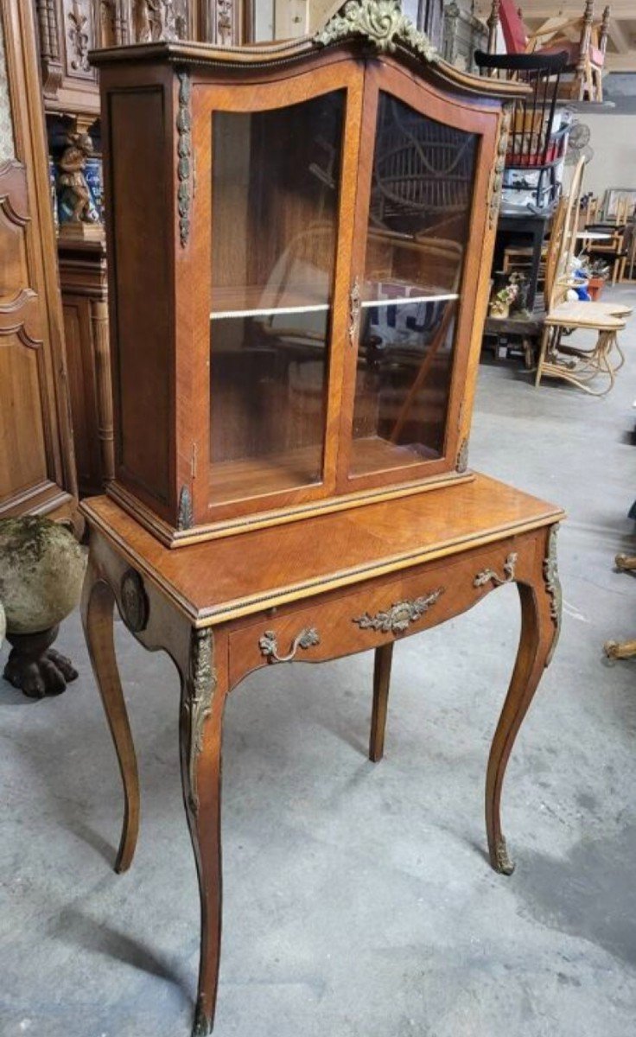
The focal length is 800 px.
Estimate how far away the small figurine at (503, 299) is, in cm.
568.8
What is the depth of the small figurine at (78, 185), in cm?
278.9
